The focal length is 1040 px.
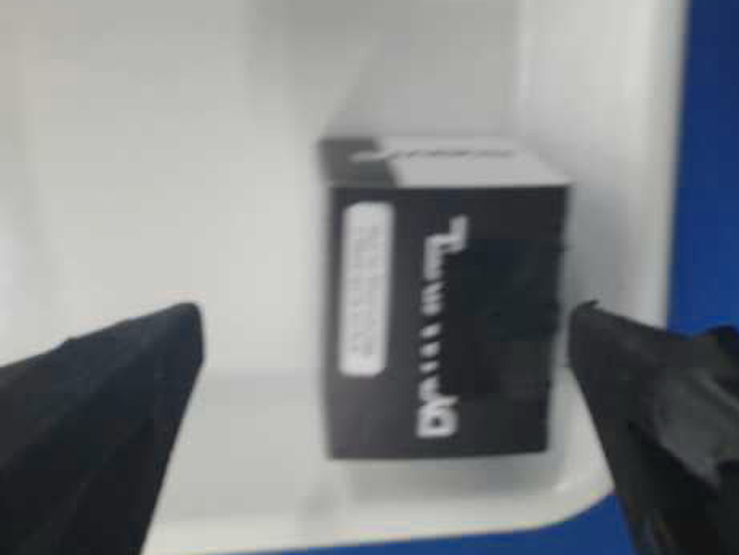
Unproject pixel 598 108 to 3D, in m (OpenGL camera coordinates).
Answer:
(0.050, 0.037, -0.230)

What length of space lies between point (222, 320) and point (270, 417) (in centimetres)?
2.8

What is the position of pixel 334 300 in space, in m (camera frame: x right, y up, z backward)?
(-0.007, -0.004, -0.200)

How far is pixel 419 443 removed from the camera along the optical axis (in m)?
0.21

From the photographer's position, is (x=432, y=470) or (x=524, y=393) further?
(x=432, y=470)

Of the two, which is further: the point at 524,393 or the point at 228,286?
the point at 228,286

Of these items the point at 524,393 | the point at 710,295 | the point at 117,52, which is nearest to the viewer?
the point at 524,393

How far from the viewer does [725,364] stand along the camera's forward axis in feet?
0.37

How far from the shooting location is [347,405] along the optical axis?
0.20 metres

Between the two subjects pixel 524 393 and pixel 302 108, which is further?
pixel 302 108

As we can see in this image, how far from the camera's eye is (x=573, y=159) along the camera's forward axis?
0.785 ft

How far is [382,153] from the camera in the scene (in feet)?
0.74

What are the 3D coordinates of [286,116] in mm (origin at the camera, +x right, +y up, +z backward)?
(-19, 37, -243)

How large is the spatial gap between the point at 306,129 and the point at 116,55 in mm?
46

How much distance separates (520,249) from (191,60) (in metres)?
0.09

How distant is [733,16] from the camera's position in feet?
0.81

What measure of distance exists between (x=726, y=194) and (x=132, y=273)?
147mm

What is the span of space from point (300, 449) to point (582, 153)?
10.1cm

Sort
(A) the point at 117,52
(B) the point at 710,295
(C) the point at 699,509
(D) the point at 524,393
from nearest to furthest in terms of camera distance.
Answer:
(C) the point at 699,509, (D) the point at 524,393, (A) the point at 117,52, (B) the point at 710,295

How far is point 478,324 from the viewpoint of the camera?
0.660 feet

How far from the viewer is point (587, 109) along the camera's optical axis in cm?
23.3

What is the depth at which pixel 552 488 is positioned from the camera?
245 mm

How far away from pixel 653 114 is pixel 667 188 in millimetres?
16
